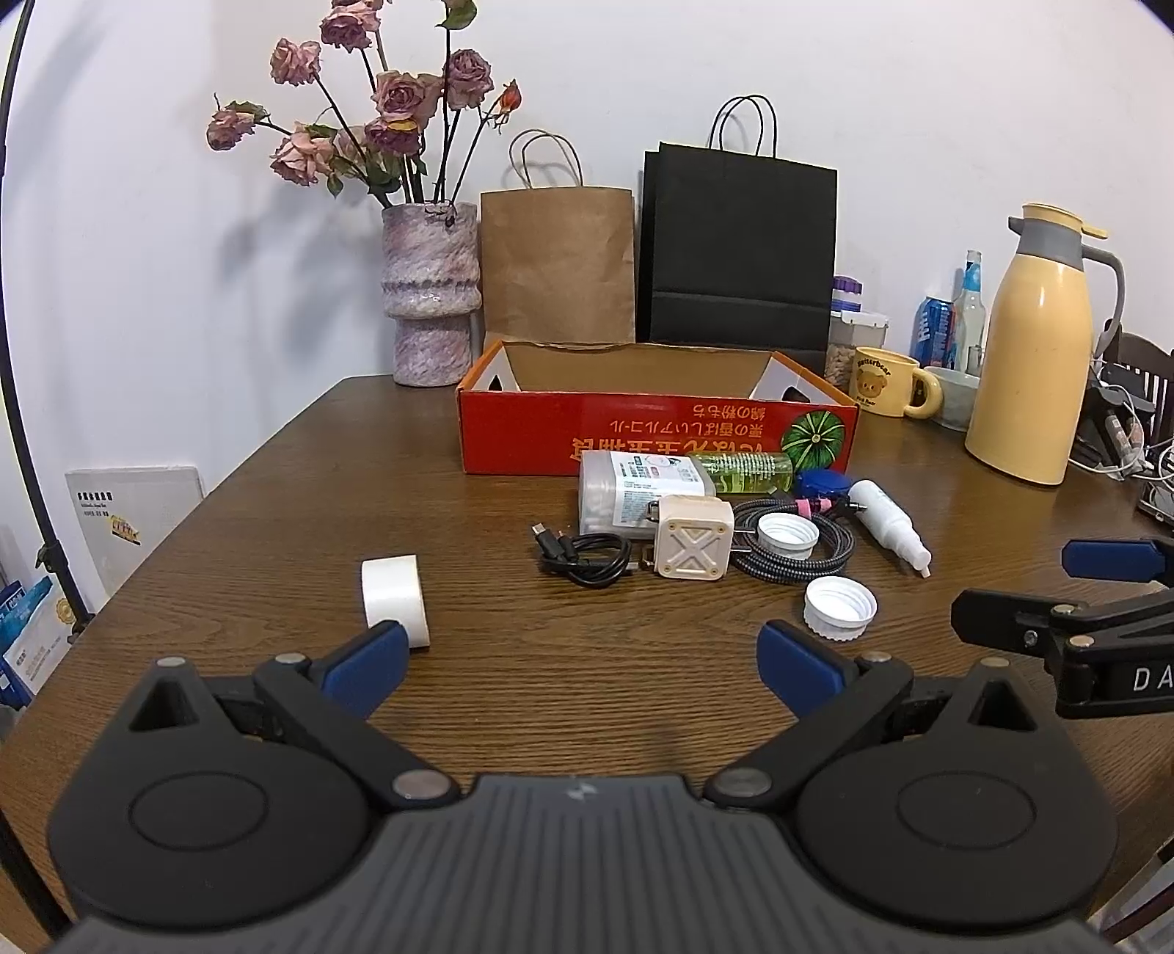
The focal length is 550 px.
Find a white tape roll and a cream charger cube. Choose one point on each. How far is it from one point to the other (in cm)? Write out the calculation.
White tape roll: at (395, 600), depth ≈ 22.7 cm
Cream charger cube: at (692, 549), depth ≈ 30.4 cm
Offset across the image ≈ 14.5 cm
Depth offset = 30.4 - 22.7 = 7.7 cm
Straight-line distance = √(offset across the image² + depth offset²) = √(14.5² + 7.7²) = 16.4 cm
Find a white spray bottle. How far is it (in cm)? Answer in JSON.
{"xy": [892, 523], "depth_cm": 33.2}
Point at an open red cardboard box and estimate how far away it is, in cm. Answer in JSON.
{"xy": [657, 435], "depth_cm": 42.4}
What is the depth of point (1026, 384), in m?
0.439
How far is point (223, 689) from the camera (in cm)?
7.9
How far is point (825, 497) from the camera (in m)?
0.390
